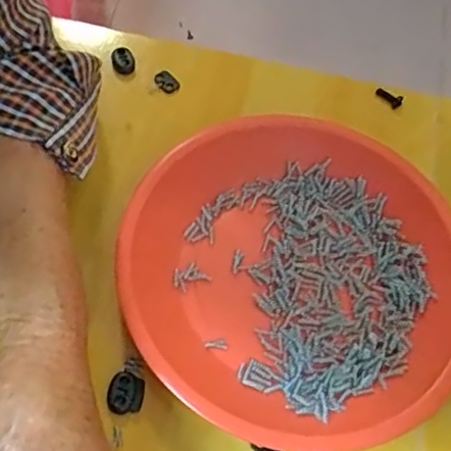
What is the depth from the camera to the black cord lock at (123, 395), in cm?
32.5
